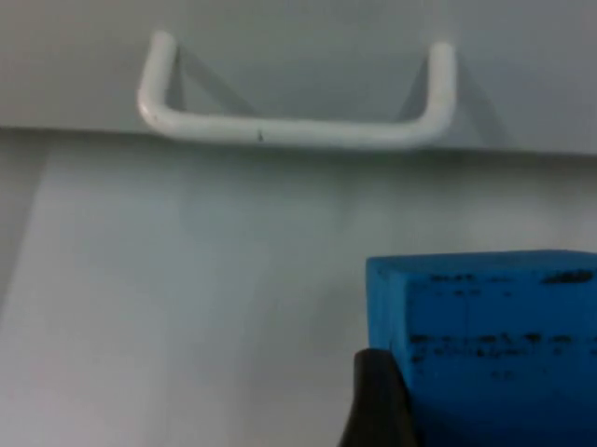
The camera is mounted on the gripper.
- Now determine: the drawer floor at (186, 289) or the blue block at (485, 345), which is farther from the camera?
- The drawer floor
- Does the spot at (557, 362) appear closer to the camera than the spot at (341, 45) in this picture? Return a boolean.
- True
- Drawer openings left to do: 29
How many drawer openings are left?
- 29 drawer openings
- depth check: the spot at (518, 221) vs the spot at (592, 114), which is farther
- The spot at (518, 221)
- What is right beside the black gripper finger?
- a blue block
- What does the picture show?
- A blue block with dark marks is next to a black gripper finger, over a pale grey surface below a panel with a white handle.
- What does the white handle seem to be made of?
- metal
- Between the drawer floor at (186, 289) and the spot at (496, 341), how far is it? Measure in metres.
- 0.15 m
